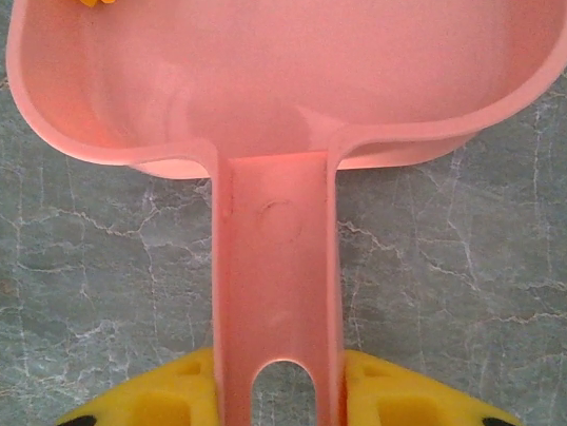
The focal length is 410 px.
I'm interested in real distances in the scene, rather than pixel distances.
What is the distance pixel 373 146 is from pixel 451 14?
0.214 feet

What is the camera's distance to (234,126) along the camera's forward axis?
0.420 ft

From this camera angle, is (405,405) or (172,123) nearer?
(405,405)

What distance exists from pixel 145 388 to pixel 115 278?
0.067 meters

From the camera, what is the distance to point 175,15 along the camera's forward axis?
0.133m

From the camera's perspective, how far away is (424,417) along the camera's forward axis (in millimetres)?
68

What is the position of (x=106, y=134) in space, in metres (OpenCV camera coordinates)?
(-0.053, -0.024, 0.125)

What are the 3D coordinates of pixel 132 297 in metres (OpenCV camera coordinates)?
(-0.048, 0.027, 0.131)

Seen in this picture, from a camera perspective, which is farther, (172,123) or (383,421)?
(172,123)

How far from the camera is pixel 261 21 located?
130 mm

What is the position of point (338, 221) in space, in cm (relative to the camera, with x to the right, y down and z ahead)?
(1.7, 0.3, 12.8)

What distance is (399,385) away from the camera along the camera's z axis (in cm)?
7.2

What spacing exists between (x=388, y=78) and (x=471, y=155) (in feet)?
0.114

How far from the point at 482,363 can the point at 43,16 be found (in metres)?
0.162

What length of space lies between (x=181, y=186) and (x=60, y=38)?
0.055m

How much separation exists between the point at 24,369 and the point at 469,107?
16.1 cm

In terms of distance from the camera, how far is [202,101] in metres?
0.130

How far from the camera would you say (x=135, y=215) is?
0.433 ft

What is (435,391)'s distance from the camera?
69 millimetres

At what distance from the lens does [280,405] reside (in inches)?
5.00

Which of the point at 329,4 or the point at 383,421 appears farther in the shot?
the point at 329,4
